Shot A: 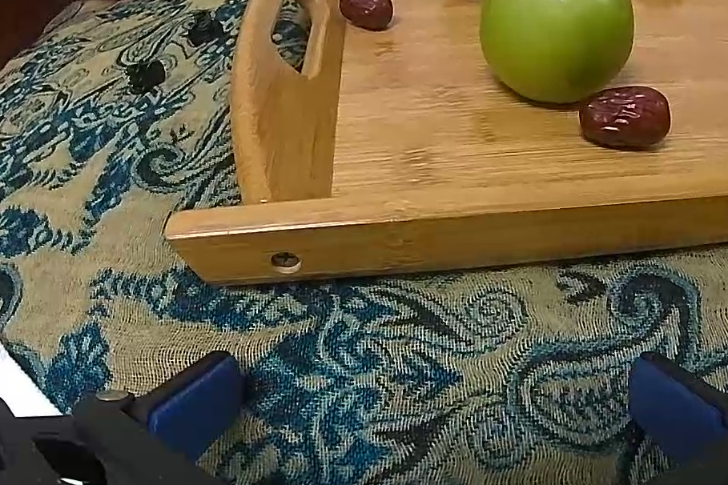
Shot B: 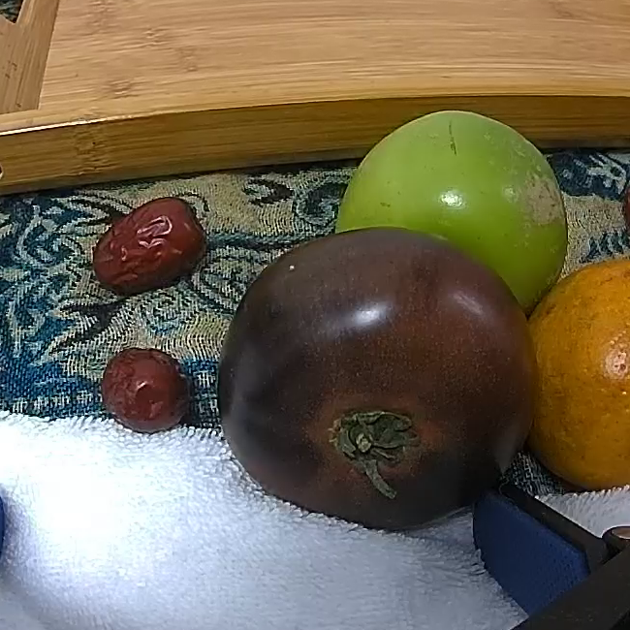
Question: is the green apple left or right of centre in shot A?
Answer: Right.

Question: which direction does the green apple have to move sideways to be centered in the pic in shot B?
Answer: Left.

